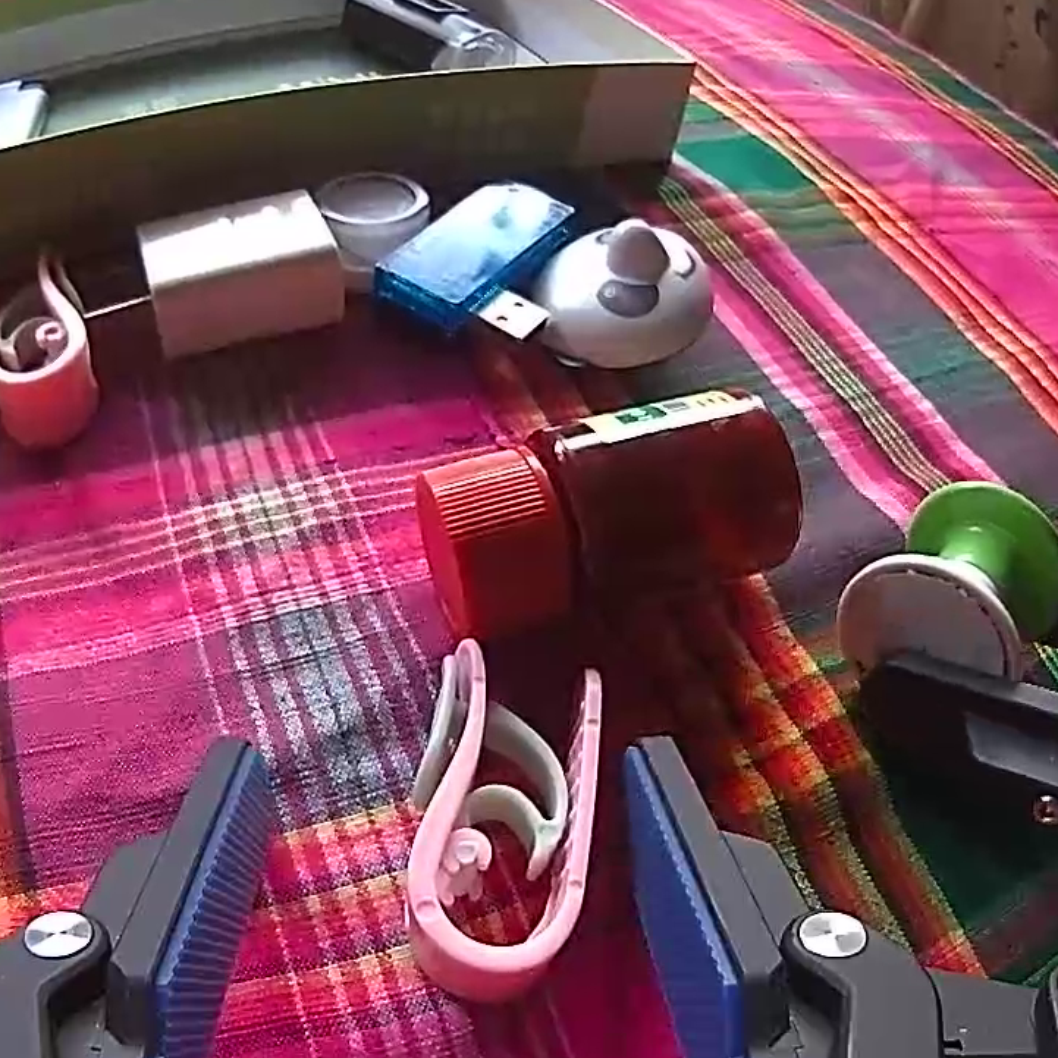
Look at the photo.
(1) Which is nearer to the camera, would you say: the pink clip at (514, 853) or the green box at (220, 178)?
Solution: The pink clip.
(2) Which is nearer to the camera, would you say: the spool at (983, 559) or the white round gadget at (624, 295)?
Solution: The spool.
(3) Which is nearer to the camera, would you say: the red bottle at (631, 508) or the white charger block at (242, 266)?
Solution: The red bottle.
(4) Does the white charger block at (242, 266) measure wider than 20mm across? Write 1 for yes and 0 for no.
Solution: 1
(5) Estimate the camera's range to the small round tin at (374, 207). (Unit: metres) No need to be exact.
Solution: Approximately 0.19m.
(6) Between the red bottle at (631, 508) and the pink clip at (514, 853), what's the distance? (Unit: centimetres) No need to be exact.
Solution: Approximately 5cm.
